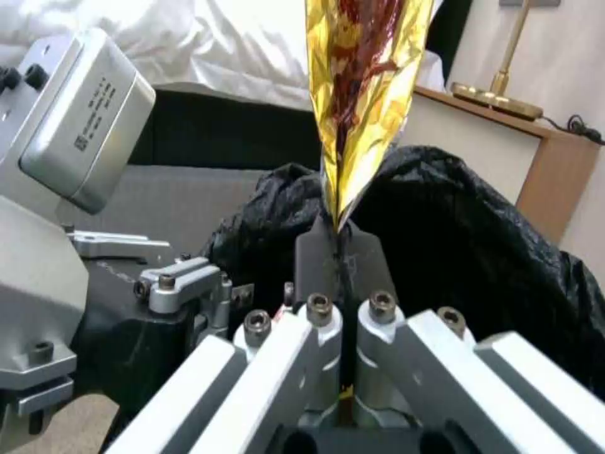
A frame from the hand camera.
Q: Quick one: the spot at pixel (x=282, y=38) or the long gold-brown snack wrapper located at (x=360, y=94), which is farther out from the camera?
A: spot at pixel (x=282, y=38)
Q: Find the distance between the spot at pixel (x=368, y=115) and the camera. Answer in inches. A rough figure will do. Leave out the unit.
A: 4
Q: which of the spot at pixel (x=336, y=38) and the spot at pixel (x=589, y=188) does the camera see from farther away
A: spot at pixel (x=589, y=188)
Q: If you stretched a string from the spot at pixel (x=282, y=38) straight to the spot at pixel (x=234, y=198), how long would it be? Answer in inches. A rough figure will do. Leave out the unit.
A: 12
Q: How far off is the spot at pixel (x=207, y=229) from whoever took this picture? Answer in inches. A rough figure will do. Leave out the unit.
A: 31
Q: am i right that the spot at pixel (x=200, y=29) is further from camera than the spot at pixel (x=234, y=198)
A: No
